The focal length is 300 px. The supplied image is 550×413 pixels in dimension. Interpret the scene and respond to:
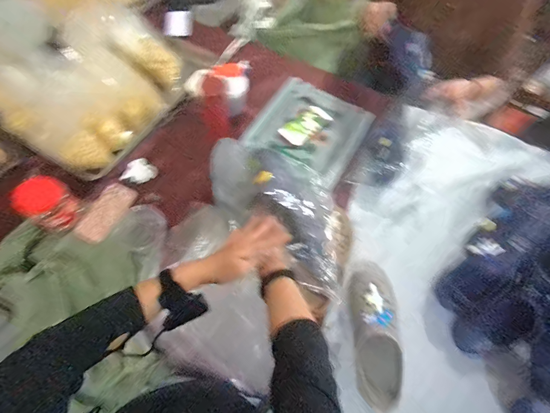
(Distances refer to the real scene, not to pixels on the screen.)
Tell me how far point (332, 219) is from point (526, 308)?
0.461 meters

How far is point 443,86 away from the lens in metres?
0.867

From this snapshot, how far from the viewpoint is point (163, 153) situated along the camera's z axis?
2.769ft

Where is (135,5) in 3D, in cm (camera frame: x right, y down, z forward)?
(-49.9, -71.9, 106.0)

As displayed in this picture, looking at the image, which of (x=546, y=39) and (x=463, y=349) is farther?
(x=546, y=39)

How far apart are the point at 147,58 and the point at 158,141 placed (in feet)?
0.957

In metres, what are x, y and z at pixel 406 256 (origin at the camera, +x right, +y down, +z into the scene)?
(0.348, 0.133, 0.783)

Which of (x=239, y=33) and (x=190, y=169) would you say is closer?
(x=190, y=169)

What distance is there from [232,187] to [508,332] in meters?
0.716

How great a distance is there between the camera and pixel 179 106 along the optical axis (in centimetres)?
89.2

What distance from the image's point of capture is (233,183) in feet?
2.561

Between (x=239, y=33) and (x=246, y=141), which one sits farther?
(x=239, y=33)

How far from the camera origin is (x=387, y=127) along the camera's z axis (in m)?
0.860

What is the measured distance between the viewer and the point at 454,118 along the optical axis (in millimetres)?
963

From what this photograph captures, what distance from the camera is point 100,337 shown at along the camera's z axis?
37.3cm

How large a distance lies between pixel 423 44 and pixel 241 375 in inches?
39.78

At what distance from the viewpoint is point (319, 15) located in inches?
48.77

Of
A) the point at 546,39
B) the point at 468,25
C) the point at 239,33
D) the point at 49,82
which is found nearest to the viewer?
the point at 49,82

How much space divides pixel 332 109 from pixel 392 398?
29.64 inches

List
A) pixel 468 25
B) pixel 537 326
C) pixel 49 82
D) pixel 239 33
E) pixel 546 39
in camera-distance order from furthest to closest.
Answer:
1. pixel 546 39
2. pixel 239 33
3. pixel 468 25
4. pixel 49 82
5. pixel 537 326

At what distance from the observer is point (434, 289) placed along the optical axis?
743mm

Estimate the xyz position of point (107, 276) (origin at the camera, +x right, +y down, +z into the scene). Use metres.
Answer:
(-0.388, 0.161, 0.688)

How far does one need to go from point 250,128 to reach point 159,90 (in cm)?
35.3
